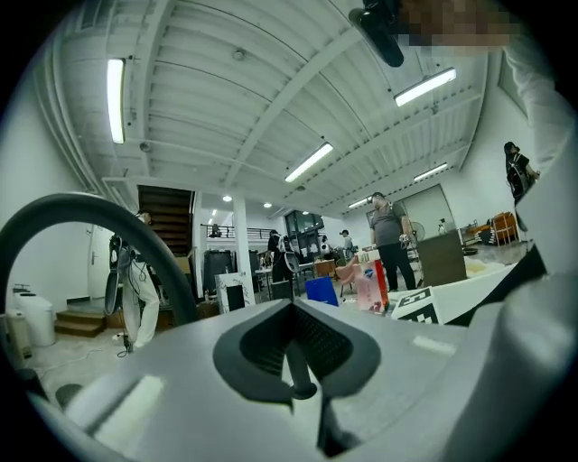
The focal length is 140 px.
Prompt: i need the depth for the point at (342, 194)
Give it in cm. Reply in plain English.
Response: The distance from the camera to the point at (342, 194) is 431cm.

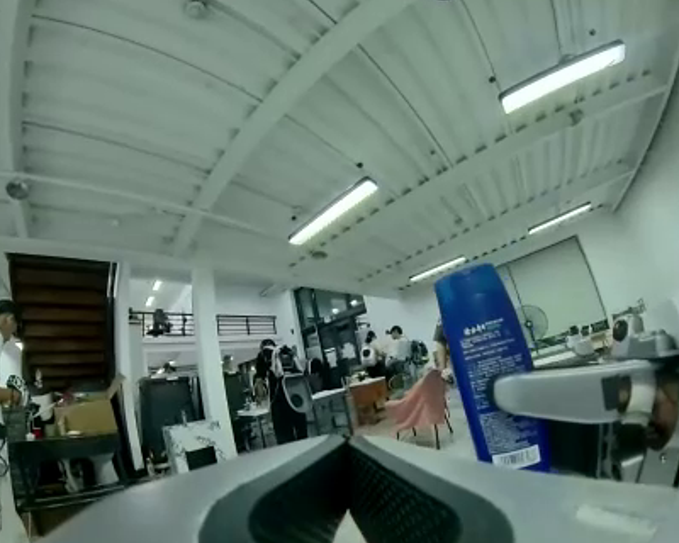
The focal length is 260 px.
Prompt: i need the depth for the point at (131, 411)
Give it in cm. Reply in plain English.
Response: The distance from the camera to the point at (131, 411) is 183cm.

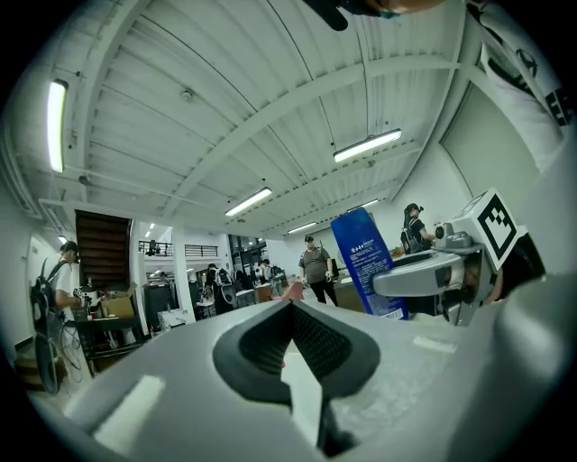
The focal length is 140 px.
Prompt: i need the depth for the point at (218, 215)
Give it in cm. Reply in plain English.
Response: The distance from the camera to the point at (218, 215) is 328cm.

